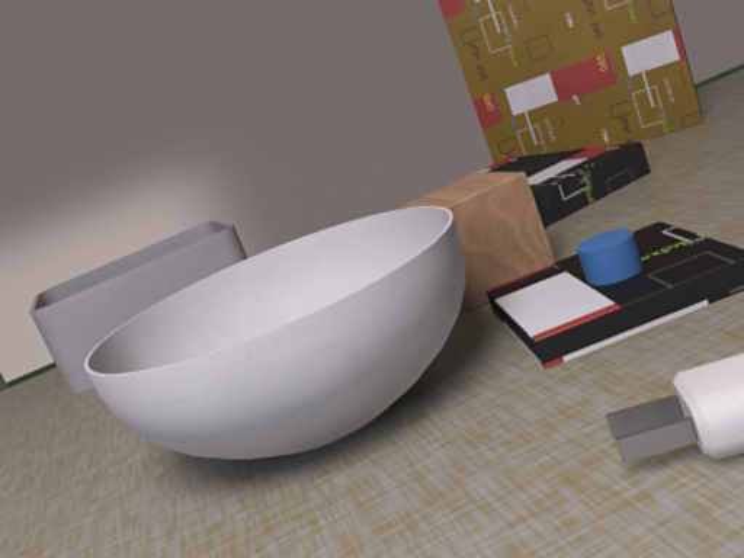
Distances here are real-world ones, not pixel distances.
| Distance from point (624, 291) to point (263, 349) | 13.0 cm |
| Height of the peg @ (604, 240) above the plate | 1.3 cm |
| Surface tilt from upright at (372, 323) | 7° |
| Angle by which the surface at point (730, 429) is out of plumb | 3° |
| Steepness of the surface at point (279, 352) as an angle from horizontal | 87° |
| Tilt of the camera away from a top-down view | 77° |
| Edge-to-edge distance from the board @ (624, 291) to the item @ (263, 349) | 2.0 cm |
